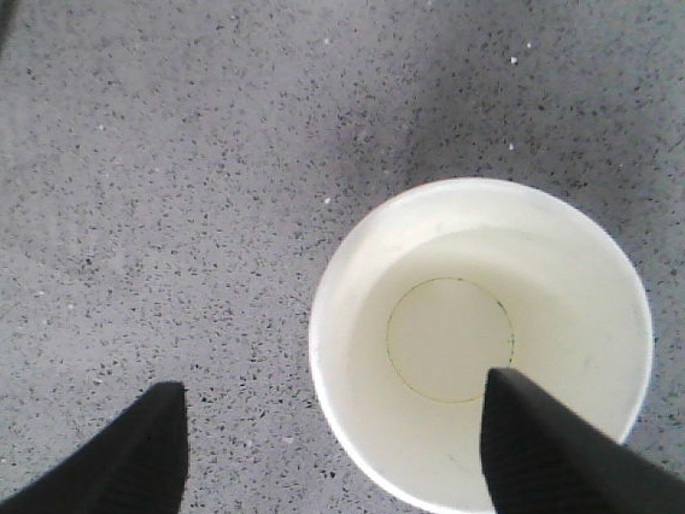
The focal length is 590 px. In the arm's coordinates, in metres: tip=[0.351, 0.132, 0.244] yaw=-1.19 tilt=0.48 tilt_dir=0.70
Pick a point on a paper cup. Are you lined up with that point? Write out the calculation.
Paper cup: at (399, 352)
Going straight down, the gripper lands at: (361, 377)
Error right in the image ≈ 0.009 m
Error up in the image ≈ 0.002 m
Image right, in the arm's axes = (cos(yaw), sin(yaw)) = (cos(-1.19), sin(-1.19)) = (0.372, -0.928)
Image up, in the arm's axes = (-sin(yaw), cos(yaw)) = (0.928, 0.372)
Move = error right × image right + error up × image up = 0.009 × (0.372, -0.928) + 0.002 × (0.928, 0.372) = (0.005, -0.008) m
Goal = tip + move = (0.351, 0.132) + (0.005, -0.008) = (0.356, 0.124) m
Length of the move = √(0.005² + (-0.008)²) = 0.009 m
Lined up (within 0.02 m)? 0.009 < 0.02, so yes
